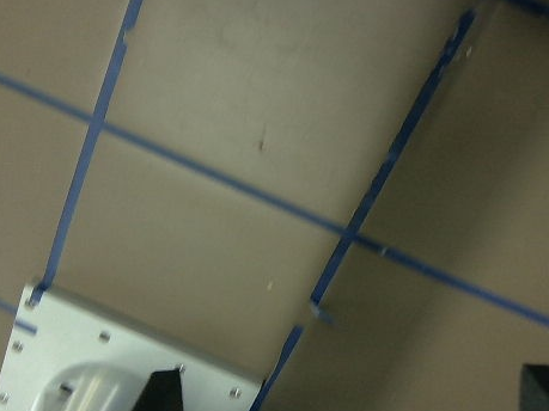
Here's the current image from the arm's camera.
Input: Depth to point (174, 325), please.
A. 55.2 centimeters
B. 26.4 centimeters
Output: A.
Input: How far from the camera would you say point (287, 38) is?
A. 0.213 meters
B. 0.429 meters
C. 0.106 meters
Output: B.
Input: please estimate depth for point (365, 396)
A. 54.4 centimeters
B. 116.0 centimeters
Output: A.
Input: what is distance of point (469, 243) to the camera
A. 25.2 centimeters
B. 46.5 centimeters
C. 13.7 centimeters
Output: B.
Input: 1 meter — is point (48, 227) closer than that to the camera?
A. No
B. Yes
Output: B.
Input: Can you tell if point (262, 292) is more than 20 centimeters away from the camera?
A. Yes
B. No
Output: A.
